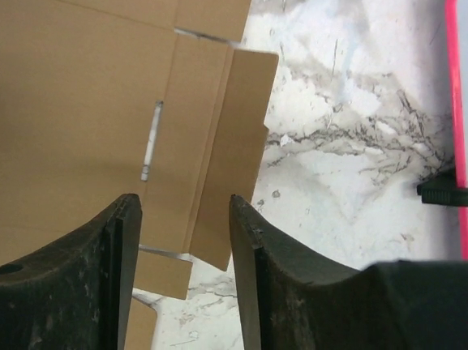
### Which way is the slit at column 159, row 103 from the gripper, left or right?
left

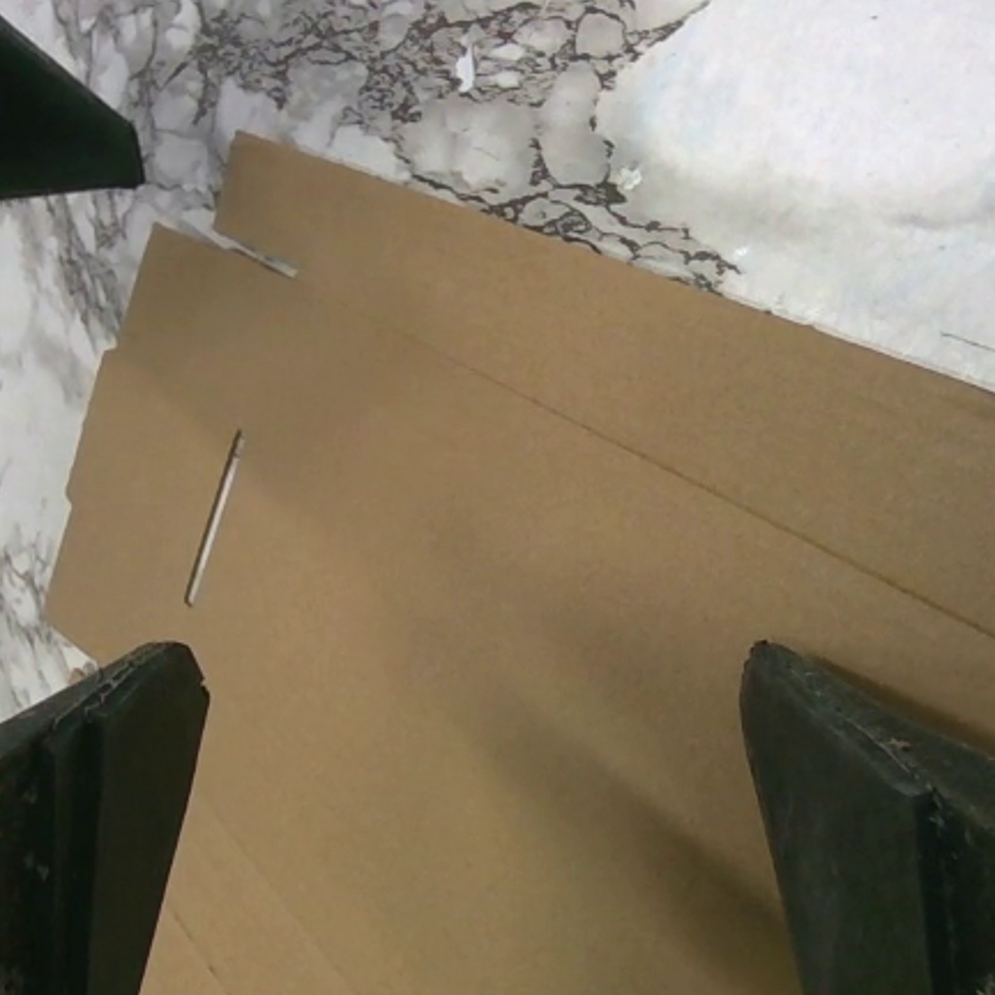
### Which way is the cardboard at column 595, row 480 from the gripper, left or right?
right

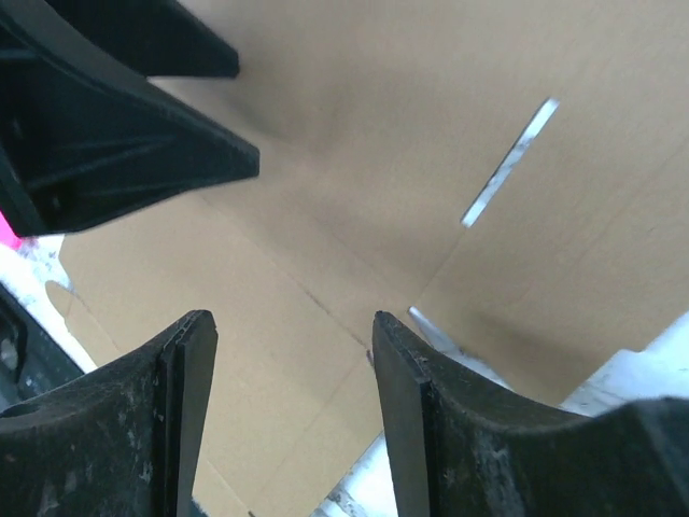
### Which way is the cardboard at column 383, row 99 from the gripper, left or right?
right

